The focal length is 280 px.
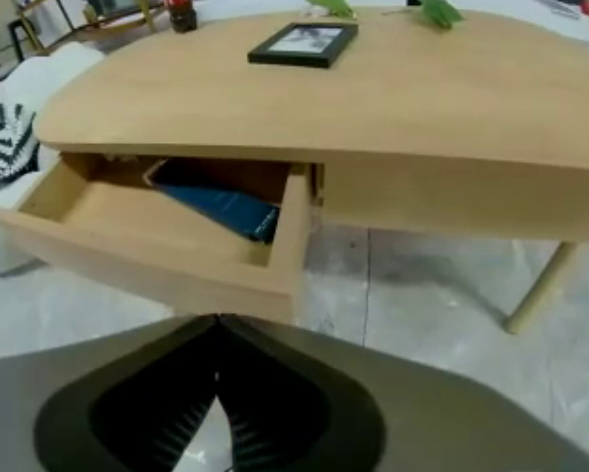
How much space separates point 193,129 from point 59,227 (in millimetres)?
165

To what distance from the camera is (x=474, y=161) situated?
0.20m

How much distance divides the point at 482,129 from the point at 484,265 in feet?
1.65

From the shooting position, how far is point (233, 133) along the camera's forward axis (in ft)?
0.74

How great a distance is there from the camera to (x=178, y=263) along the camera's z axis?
0.657ft

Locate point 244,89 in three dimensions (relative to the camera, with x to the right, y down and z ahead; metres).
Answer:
(-0.049, -0.155, 0.274)

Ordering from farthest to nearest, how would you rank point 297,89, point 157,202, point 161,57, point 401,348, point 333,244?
1. point 333,244
2. point 401,348
3. point 161,57
4. point 157,202
5. point 297,89

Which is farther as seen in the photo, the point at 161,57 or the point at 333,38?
the point at 161,57

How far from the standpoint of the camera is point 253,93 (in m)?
0.27

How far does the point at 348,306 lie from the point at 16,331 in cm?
80.7

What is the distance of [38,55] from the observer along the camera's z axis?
70.3cm

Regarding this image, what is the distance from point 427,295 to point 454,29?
0.48 meters

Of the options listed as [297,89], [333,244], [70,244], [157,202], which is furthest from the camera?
[333,244]

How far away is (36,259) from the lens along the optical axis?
2.089ft

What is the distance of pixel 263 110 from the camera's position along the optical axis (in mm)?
246

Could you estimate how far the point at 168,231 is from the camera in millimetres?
293

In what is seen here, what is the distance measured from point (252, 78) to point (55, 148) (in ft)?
0.82

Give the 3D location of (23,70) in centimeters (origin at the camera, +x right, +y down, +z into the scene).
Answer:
(-102.0, -59.5, 65.4)

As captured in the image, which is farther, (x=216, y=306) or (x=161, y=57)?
(x=161, y=57)

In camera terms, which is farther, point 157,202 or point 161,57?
point 161,57

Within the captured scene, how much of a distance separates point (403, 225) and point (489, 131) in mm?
117

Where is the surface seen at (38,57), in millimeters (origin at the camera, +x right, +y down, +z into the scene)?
(-977, -662, 677)

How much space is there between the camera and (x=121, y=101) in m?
0.29
